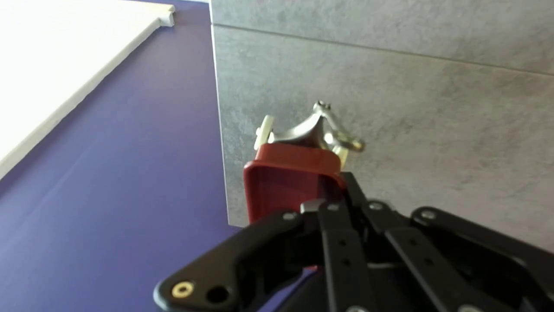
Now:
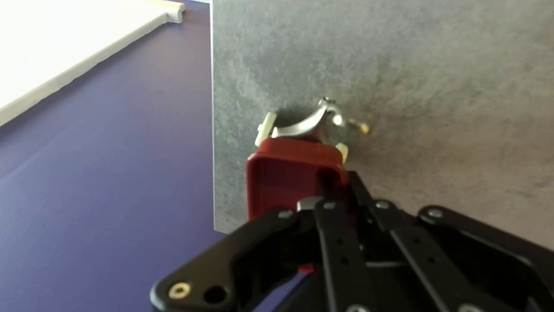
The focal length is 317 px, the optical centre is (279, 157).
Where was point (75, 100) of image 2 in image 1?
[92, 116]
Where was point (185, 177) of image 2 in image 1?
[199, 180]
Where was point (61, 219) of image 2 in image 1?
[103, 225]
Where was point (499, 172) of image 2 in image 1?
[436, 173]
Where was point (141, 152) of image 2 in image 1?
[158, 160]
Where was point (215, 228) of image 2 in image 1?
[230, 223]
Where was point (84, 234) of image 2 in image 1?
[124, 235]
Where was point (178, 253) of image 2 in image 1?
[201, 244]
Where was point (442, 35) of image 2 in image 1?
[380, 91]
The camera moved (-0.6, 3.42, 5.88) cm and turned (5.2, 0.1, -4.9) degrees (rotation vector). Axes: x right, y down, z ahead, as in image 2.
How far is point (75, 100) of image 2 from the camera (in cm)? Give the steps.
Match in image 1: (92, 116)
Lens distortion: small
Corrected for the turn = (92, 116) rotated by (-5.2, -0.1, 4.9) degrees = (96, 129)
Disparity in y = 129 - 100 = 29 px
Pixels from centre = 129 - 157 = -28 px
Depth = (focal length * move down - pixels from centre * move ahead) / disparity = (317 * 3.42 - (-28) * 5.88) / 29 = (1084.14 - (-164.64)) / 29 = 1248.78 / 29 = 43.1 cm
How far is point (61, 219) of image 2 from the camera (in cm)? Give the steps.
Match in image 1: (103, 225)
Lens distortion: small
Corrected for the turn = (103, 225) rotated by (-5.2, -0.1, 4.9) degrees = (92, 240)
Disparity in x = 92 - 61 = 31 px
Pixels from centre = 92 - 279 = -187 px
Depth = (focal length * move right - pixels from centre * move ahead) / disparity = (317 * (-0.6) - (-187) * 5.88) / 31 = (-190.2 - (-1099.56)) / 31 = 909.36 / 31 = 29.3 cm
